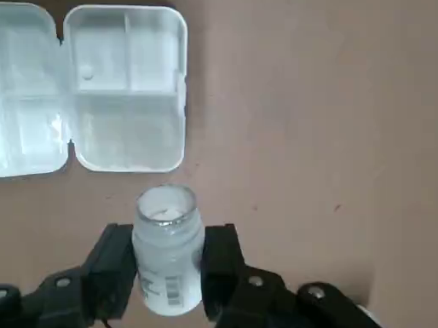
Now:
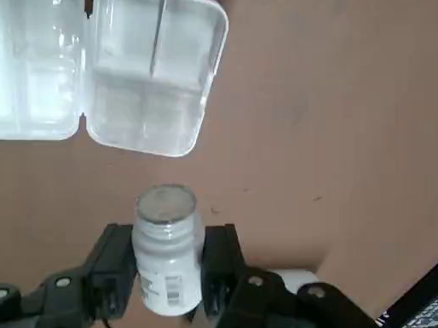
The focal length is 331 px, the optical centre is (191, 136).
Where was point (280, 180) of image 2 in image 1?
[288, 190]
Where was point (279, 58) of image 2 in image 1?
[249, 59]
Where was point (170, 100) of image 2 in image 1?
[150, 113]
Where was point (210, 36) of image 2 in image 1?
[174, 42]
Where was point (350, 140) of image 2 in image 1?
[347, 133]
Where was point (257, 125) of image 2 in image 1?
[247, 132]
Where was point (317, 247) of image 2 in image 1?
[355, 270]
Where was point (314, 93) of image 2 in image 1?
[294, 88]
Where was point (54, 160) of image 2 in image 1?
[53, 201]
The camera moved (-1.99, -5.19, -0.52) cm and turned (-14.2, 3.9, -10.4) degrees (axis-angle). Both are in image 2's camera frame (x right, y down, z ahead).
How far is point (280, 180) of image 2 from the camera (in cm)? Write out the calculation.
In image 1: (288, 190)
Lens distortion: small
With the camera's turn undone = (288, 190) rotated by (14.2, -3.9, 10.4) degrees = (259, 122)
Parallax in y = 122 - 180 = -58 px
Pixels from centre = 122 - 136 = -14 px
Depth = (focal length * move down - pixels from centre * move ahead) / parallax = (331 * (-5.19) - (-14) * (-0.52)) / (-58) = (-1717.89 - 7.28) / (-58) = -1725.17 / (-58) = 29.7 cm
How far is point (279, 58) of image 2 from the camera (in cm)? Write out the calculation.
In image 1: (249, 59)
Lens distortion: small
With the camera's turn undone = (249, 59) rotated by (14.2, -3.9, 10.4) degrees = (252, -22)
Parallax in y = -22 - 58 = -80 px
Pixels from centre = -22 - 136 = -158 px
Depth = (focal length * move down - pixels from centre * move ahead) / parallax = (331 * (-5.19) - (-158) * (-0.52)) / (-80) = (-1717.89 - 82.16) / (-80) = -1800.05 / (-80) = 22.5 cm
